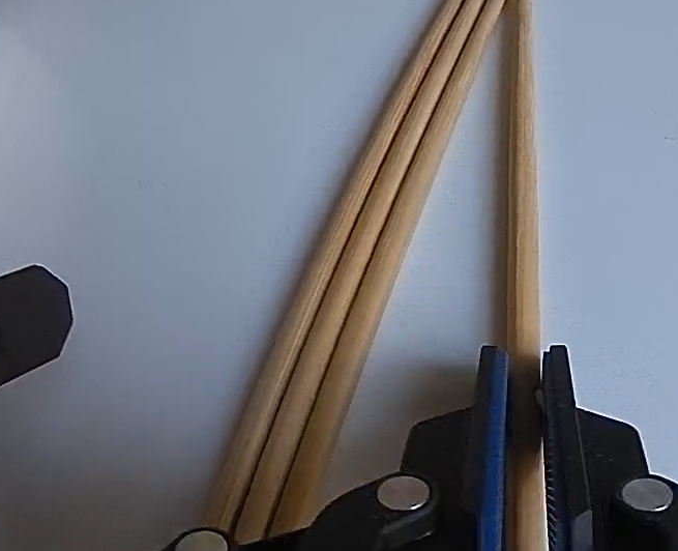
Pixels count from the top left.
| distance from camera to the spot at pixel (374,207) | 15.5 centimeters |
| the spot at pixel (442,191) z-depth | 15.9 centimeters |
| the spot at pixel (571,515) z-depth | 7.3 centimeters |
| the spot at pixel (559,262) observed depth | 14.1 centimeters |
